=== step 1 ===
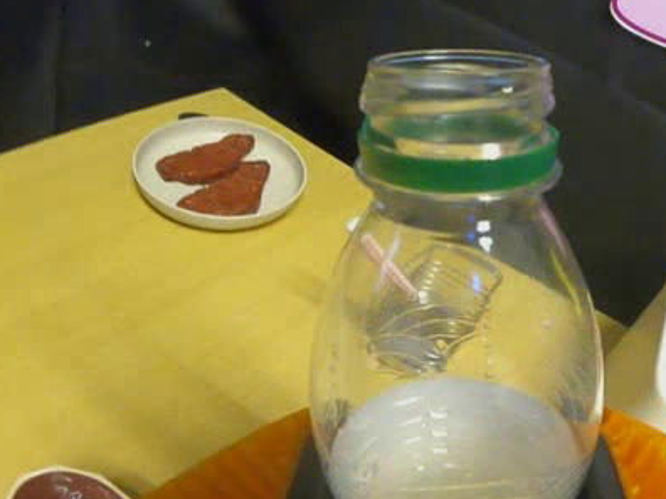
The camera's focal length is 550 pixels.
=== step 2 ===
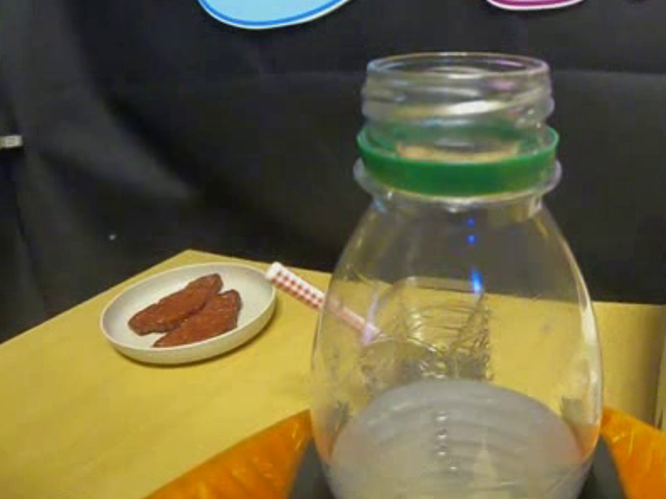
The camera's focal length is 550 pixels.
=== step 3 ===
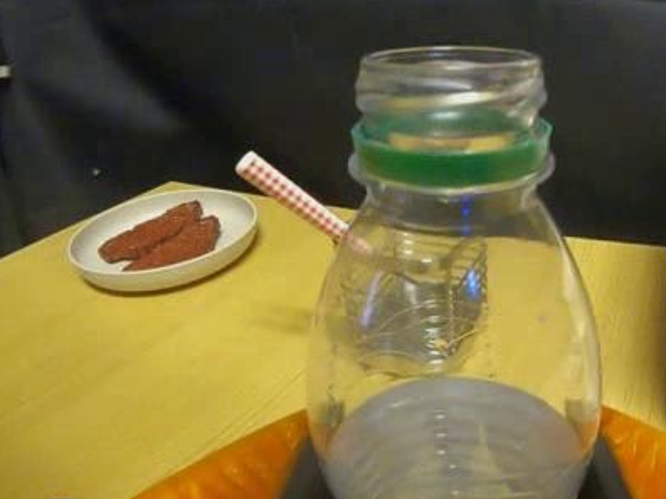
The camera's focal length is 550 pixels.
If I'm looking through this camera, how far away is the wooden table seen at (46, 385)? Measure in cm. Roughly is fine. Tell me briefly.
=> Around 34 cm.
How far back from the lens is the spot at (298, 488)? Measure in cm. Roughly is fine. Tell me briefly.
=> Maybe 11 cm.
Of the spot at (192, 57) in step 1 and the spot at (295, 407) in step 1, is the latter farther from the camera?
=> no
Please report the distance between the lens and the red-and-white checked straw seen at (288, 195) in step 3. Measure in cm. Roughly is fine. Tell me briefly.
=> About 26 cm.
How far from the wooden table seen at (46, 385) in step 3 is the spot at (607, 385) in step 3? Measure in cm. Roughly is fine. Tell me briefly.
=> The distance is about 36 cm.
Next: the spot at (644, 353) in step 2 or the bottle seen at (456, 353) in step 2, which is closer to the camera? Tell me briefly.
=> Going with the bottle seen at (456, 353) in step 2.
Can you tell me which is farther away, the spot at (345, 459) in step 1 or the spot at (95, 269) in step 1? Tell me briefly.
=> The spot at (95, 269) in step 1 sits farther back.
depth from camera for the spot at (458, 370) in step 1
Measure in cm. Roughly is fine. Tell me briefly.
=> 9 cm or so.
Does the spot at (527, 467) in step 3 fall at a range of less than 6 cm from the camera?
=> no
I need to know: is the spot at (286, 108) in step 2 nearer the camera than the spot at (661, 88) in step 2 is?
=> no
